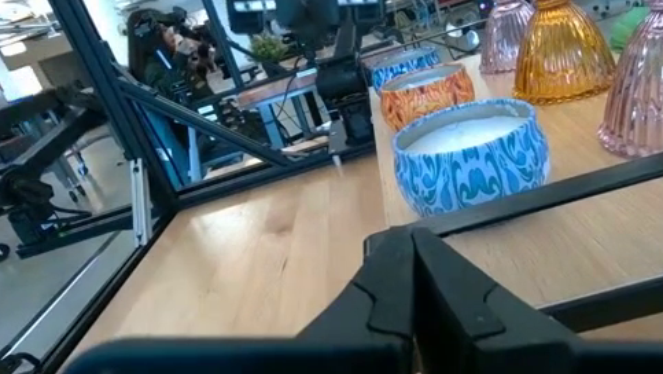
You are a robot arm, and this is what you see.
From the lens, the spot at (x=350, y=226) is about 0.534 meters away.
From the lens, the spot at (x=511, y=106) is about 0.183 meters away.
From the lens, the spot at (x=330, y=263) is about 0.475 meters away.
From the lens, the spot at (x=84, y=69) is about 0.713 meters away.
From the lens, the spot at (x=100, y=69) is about 0.711 meters away.
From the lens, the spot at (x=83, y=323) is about 0.538 meters away.
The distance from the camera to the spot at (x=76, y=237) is 0.833 meters.
